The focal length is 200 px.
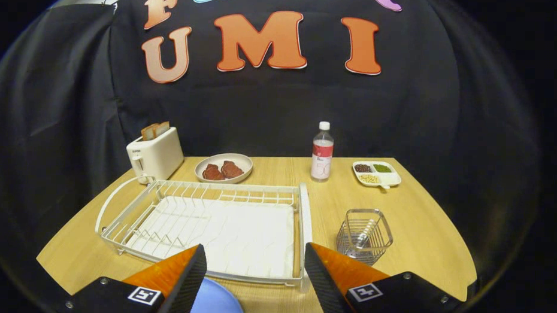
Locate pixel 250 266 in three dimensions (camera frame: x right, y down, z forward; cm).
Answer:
(-4.2, 21.3, 28.2)

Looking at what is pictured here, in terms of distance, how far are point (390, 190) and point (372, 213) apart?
25.2 cm

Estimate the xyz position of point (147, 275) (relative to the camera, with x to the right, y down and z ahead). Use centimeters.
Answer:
(-7.3, 7.9, 7.3)

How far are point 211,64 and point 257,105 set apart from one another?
27.7cm

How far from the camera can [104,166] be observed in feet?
2.260

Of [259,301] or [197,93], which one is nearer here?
[259,301]

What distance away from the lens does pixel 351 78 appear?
0.663m

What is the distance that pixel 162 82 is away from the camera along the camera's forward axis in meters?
0.715

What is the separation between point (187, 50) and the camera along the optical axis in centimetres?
64.5

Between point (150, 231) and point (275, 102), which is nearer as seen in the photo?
point (150, 231)

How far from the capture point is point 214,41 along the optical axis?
2.058ft

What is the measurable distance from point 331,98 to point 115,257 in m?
0.861

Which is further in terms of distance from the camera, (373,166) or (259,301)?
(373,166)

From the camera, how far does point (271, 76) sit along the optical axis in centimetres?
68.9

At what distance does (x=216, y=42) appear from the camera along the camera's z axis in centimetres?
62.9

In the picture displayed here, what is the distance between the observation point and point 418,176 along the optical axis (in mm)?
772

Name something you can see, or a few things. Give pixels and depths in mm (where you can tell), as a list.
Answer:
- bottle [321,153]: 521 mm
- small divided dish [377,175]: 550 mm
- dish rack [211,224]: 390 mm
- table [421,215]
- wire basket [365,236]
- bowl [224,167]: 624 mm

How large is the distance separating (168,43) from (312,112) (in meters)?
0.714
